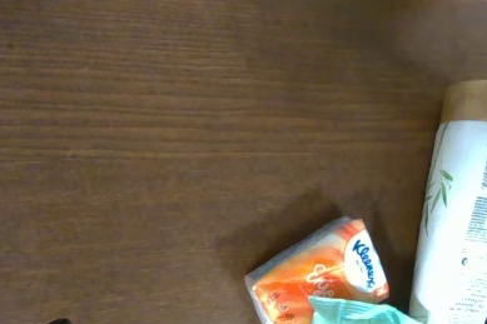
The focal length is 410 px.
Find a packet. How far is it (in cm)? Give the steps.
Location: (328, 268)
Edges: (262, 322), (373, 250)
Size in pixels = sqrt((373 - 262)^2 + (322 - 250)^2) = 132 px
Real size: about 7.6 cm
Depth = focal length * real size / size in pixels = 410 * 7.6 / 132 = 23.6 cm
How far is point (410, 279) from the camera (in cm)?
27.7
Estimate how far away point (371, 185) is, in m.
0.267
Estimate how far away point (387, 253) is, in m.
0.271
